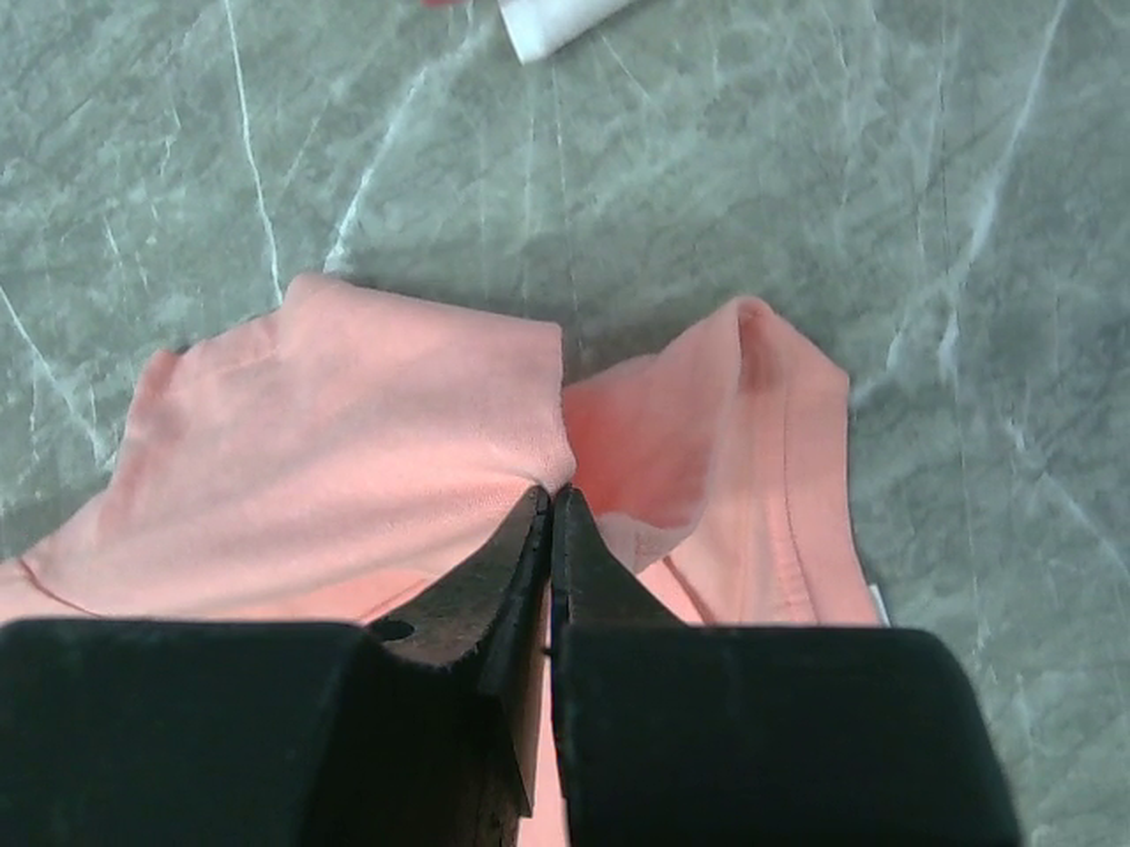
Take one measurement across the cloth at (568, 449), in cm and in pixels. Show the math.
True span: about 27.8 cm
Edge pixels: (121, 448), (845, 450)
Span in the image = sqrt((845 - 121)^2 + (450 - 448)^2) = 724 px
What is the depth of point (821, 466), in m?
0.225
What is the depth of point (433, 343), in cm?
21.5
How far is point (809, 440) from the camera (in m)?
0.225
